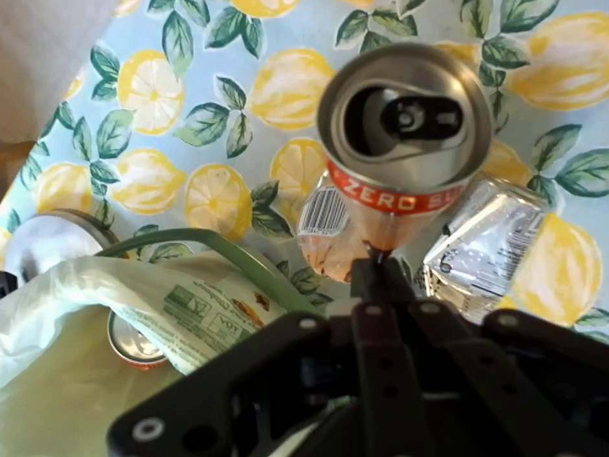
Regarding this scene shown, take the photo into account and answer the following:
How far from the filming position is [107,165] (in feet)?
1.572

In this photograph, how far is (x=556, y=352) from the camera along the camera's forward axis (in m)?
0.109

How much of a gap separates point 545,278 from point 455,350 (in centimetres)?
33.0

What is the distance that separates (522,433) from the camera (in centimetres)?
7.6

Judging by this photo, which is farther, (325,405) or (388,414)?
(325,405)

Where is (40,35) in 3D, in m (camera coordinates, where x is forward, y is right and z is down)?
(1.290, -0.728, -0.532)

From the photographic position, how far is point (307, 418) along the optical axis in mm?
119

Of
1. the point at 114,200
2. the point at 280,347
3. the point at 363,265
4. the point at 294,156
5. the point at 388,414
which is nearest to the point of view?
the point at 388,414

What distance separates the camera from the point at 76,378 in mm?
358

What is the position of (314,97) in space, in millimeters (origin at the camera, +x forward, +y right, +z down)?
(408, 9, -112)

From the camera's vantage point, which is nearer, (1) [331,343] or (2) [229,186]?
(1) [331,343]

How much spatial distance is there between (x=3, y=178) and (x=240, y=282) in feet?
4.633

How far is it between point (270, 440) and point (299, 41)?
357 millimetres

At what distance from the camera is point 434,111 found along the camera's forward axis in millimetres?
133

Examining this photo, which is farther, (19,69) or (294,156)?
(19,69)

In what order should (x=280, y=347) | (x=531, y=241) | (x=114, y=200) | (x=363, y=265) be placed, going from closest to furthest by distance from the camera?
(x=280, y=347) < (x=363, y=265) < (x=531, y=241) < (x=114, y=200)

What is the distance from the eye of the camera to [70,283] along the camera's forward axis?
0.859 ft

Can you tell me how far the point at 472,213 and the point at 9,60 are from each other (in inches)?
57.17

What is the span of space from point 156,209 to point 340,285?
200 mm

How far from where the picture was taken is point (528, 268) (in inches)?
15.39

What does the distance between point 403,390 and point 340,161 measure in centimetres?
6.8

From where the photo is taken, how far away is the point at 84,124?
18.72 inches

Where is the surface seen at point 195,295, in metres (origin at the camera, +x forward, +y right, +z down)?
(0.277, -0.064, 0.040)
